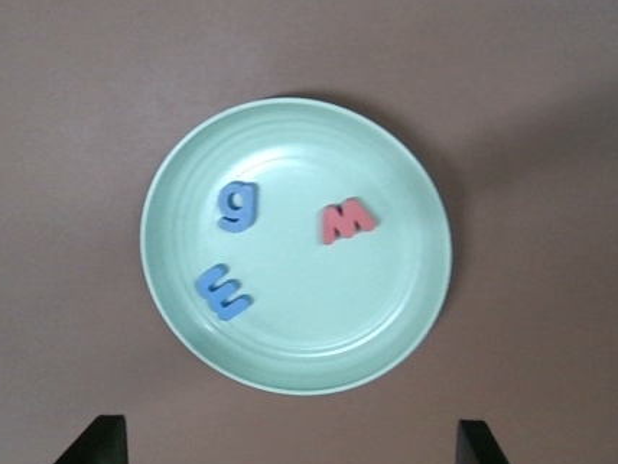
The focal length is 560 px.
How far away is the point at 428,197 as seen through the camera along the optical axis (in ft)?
1.11

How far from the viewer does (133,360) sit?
42.9 cm

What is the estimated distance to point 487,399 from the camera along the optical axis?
400 millimetres

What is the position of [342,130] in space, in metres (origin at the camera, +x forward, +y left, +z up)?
(0.345, -0.021, 0.062)

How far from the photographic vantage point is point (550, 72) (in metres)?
0.33

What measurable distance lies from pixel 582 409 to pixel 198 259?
294mm

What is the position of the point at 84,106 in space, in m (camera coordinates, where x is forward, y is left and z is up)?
(0.376, 0.149, 0.084)

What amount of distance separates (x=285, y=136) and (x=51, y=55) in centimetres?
16.3

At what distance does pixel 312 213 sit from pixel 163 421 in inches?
8.30

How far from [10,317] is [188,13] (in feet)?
0.87

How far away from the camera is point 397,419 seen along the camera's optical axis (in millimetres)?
414

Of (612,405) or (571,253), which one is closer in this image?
(571,253)

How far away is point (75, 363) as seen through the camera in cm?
43.6

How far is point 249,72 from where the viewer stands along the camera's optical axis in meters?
0.36

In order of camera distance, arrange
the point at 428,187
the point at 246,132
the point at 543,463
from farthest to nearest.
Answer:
the point at 543,463, the point at 246,132, the point at 428,187

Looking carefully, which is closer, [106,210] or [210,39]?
[210,39]

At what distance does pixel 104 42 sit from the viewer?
362mm

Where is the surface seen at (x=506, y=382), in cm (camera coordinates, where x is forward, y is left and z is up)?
(39.4, -14.1, -10.7)

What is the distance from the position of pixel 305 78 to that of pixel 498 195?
5.69 inches

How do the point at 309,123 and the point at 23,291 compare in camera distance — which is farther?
the point at 23,291

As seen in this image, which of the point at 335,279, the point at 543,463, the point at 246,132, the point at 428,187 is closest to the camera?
the point at 428,187

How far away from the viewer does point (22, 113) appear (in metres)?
0.38

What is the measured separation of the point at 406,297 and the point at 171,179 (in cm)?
17.2
